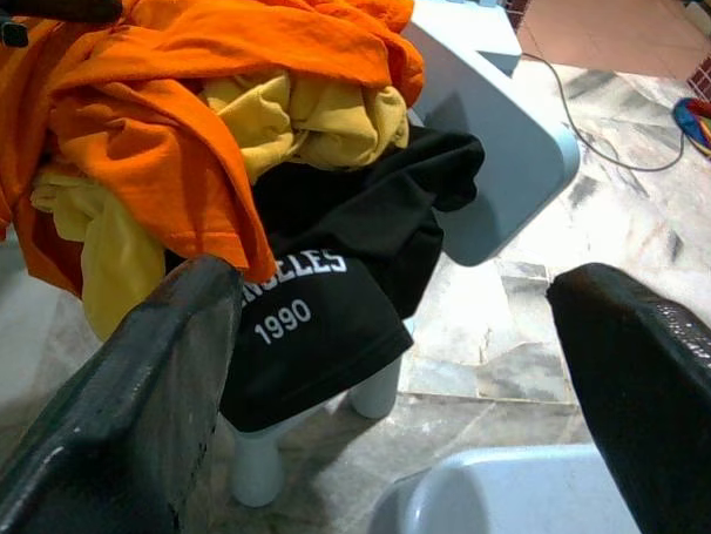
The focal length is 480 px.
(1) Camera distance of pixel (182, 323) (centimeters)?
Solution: About 7.0 centimeters.
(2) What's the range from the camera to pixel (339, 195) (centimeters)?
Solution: Roughly 36.7 centimeters from the viewpoint.
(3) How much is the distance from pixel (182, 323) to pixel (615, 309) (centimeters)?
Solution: Estimated: 6.7 centimeters.
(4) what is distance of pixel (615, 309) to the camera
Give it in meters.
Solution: About 0.077 meters from the camera.
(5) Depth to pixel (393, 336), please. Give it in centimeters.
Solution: The depth is 33.3 centimeters.
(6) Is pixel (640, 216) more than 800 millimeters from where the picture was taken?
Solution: yes
